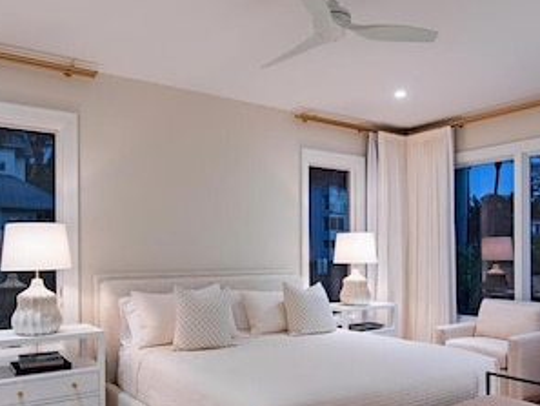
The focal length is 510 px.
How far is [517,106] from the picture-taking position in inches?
198

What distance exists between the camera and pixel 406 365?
9.42ft

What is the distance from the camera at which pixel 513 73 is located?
4.29 meters

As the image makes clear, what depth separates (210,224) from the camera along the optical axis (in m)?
4.60

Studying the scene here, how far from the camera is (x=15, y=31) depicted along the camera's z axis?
3.39 metres

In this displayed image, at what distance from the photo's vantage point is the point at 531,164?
5143mm

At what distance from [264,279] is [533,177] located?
2828mm

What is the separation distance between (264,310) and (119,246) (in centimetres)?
130

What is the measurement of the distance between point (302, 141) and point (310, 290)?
1.80 meters

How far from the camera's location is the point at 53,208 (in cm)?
388

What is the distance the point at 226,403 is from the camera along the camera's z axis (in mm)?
2385

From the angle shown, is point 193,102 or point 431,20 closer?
point 431,20

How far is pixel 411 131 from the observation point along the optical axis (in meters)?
6.12

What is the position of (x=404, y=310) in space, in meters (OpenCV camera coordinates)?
(1.52, 1.24, 5.72)

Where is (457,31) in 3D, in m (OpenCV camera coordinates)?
(1.22, -1.10, 3.52)

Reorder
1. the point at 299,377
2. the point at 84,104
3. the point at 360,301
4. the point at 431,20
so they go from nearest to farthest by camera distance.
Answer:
the point at 299,377 → the point at 431,20 → the point at 84,104 → the point at 360,301

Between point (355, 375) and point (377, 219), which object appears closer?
point (355, 375)

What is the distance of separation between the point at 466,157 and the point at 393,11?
2.78 metres

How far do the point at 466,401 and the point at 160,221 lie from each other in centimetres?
272

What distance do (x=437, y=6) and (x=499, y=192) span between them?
285cm

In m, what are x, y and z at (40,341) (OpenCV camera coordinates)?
(-1.49, 0.90, 3.15)

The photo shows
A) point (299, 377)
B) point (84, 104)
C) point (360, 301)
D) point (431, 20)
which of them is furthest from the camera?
point (360, 301)

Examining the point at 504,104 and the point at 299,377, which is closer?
the point at 299,377
